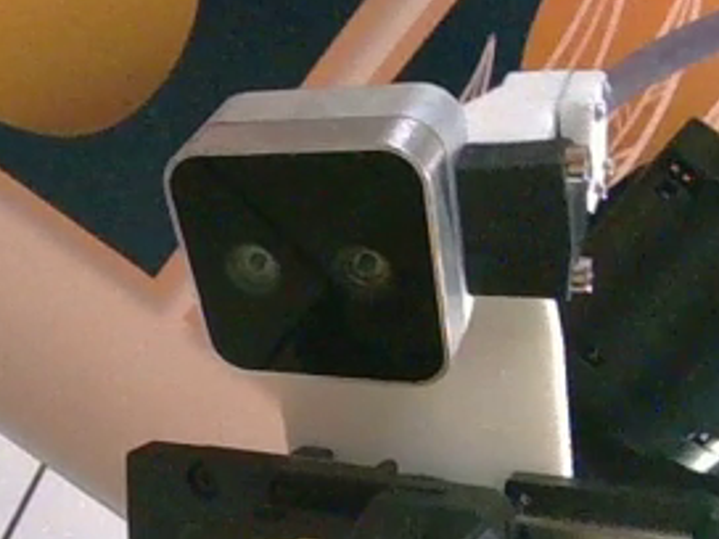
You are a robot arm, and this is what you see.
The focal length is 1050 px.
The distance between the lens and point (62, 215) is 66.6 cm.
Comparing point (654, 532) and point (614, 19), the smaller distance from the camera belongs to point (654, 532).
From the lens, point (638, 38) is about 64.5 cm away.
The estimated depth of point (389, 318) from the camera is 16.5 cm.
